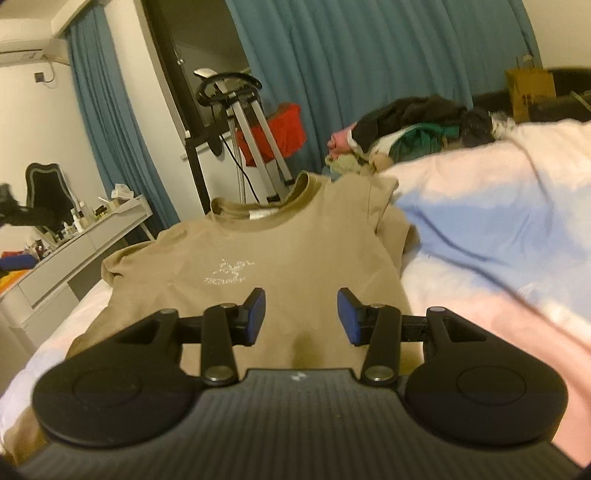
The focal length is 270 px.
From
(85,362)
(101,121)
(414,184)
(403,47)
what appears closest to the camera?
(85,362)

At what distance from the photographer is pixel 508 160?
28.5 cm

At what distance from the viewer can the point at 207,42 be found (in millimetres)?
1439

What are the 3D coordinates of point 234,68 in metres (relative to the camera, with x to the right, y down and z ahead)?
(-0.416, -1.041, 1.493)

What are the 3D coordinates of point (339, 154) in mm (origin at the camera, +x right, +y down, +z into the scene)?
(176, -350, 1199)

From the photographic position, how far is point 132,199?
5.070ft

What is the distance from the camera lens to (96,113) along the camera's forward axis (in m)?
1.52

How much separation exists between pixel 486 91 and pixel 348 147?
86.1 centimetres

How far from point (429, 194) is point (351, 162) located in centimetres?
88.0

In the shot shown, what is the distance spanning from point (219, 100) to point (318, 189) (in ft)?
2.24

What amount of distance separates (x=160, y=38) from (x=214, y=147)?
3.349 ft

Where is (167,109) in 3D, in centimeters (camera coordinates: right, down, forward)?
(-88.7, -82.0, 156.1)

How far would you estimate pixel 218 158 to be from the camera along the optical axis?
163.0 cm

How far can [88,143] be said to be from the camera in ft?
5.32

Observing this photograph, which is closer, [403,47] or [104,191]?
[403,47]

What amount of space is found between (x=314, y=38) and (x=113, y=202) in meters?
1.61

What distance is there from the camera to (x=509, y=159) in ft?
0.93

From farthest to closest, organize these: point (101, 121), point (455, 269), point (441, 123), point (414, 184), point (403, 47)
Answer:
point (101, 121) → point (403, 47) → point (441, 123) → point (414, 184) → point (455, 269)

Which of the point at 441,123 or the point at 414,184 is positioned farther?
the point at 441,123

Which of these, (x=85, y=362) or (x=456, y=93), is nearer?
(x=85, y=362)

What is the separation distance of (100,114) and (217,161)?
1072 mm

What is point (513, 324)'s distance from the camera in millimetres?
125

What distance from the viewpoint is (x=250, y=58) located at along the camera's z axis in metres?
1.20
